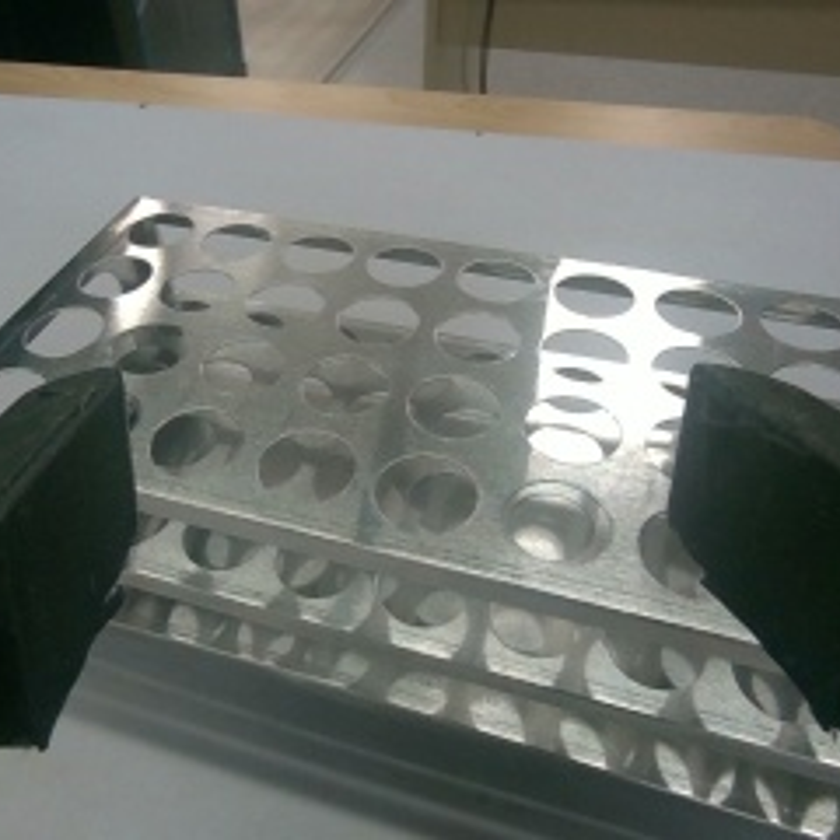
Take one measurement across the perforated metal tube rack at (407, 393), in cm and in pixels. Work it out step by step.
Physical size ≈ 11.2 cm
Opposite edges: (459, 723), (528, 256)
Apparent size = √((528 − 459)² + (723 − 256)²) = 472 px
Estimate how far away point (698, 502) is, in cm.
9.6
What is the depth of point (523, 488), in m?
0.138
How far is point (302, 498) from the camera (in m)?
0.139
